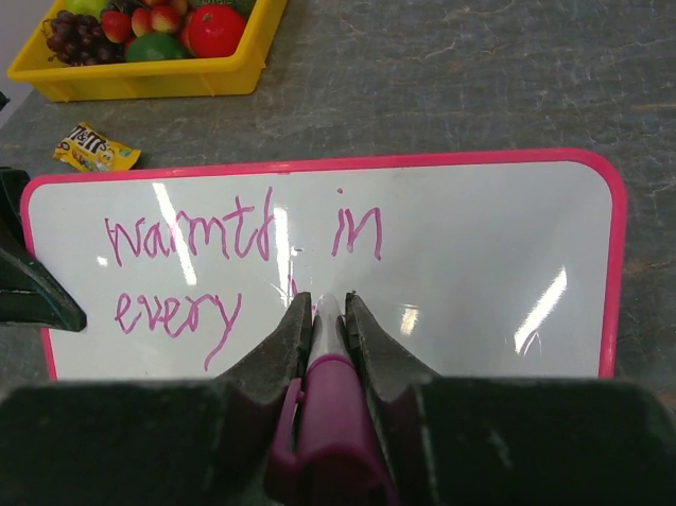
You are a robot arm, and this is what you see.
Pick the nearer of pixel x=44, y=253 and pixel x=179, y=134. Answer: pixel x=44, y=253
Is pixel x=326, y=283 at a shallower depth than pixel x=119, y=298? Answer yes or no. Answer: yes
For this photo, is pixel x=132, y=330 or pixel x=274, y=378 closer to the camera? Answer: pixel x=274, y=378
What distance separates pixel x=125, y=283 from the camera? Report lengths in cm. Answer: 26.2cm
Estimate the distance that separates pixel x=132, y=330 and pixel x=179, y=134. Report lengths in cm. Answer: 33.0cm
